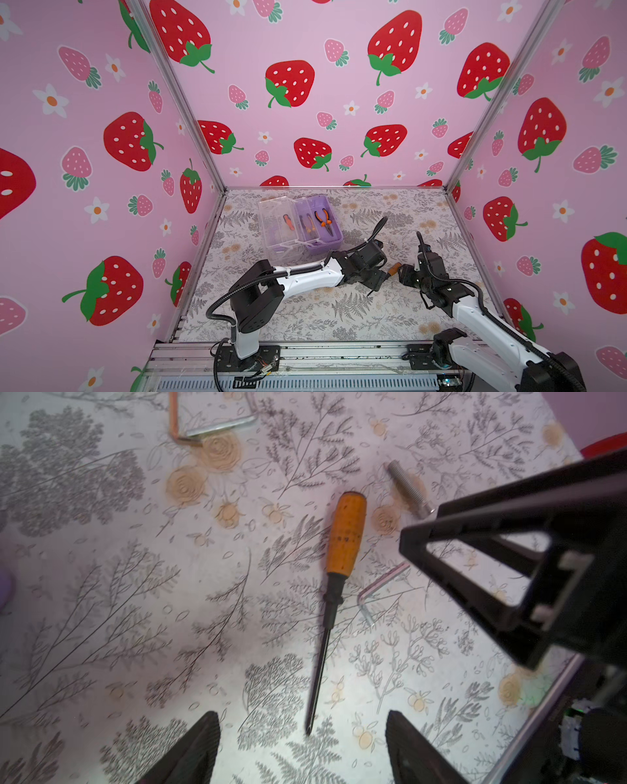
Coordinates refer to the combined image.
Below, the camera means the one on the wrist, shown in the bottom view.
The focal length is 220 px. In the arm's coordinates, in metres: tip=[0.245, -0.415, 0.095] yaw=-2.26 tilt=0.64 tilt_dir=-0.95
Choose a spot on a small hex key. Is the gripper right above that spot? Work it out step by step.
Small hex key: pixel (383, 580)
Spot straight below the gripper: (282, 681)
Gap right in the image ~ 0.090 m
Gap up in the image ~ 0.079 m
Image right, in the arm's axes = (cos(yaw), sin(yaw)) = (cos(-2.26), sin(-2.26)) = (-0.636, -0.772)
Image up, in the arm's axes = (-sin(yaw), cos(yaw)) = (0.772, -0.636)
Move = gap right * image right + gap up * image up = 0.090 * (-0.636, -0.772) + 0.079 * (0.772, -0.636) = (0.004, -0.120) m
New position = tip + move = (0.245, -0.415) + (0.004, -0.120) = (0.249, -0.535) m
Length of the move = sqrt(0.004**2 + (-0.120)**2) = 0.120 m
Lined up (within 0.02 m)? 0.120 >= 0.02, so no
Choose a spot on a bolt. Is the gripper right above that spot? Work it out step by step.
Bolt: pixel (408, 488)
Spot straight below the gripper: (282, 681)
Gap right in the image ~ 0.120 m
Gap up in the image ~ 0.165 m
Image right, in the arm's axes = (cos(yaw), sin(yaw)) = (cos(-2.26), sin(-2.26)) = (-0.636, -0.772)
Image up, in the arm's axes = (-sin(yaw), cos(yaw)) = (0.772, -0.636)
Move = gap right * image right + gap up * image up = 0.120 * (-0.636, -0.772) + 0.165 * (0.772, -0.636) = (0.051, -0.198) m
New position = tip + move = (0.245, -0.415) + (0.051, -0.198) = (0.296, -0.613) m
Length of the move = sqrt(0.051**2 + (-0.198)**2) = 0.204 m
Lined up (within 0.02 m)? 0.204 >= 0.02, so no
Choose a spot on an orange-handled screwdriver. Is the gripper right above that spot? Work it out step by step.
Orange-handled screwdriver: pixel (334, 592)
Spot straight below the gripper: (282, 681)
Gap right in the image ~ 0.040 m
Gap up in the image ~ 0.066 m
Image right, in the arm's axes = (cos(yaw), sin(yaw)) = (cos(-2.26), sin(-2.26)) = (-0.636, -0.772)
Image up, in the arm's axes = (-sin(yaw), cos(yaw)) = (0.772, -0.636)
Move = gap right * image right + gap up * image up = 0.040 * (-0.636, -0.772) + 0.066 * (0.772, -0.636) = (0.026, -0.073) m
New position = tip + move = (0.245, -0.415) + (0.026, -0.073) = (0.271, -0.488) m
Length of the move = sqrt(0.026**2 + (-0.073)**2) = 0.077 m
Lined up (within 0.02 m)? 0.077 >= 0.02, so no
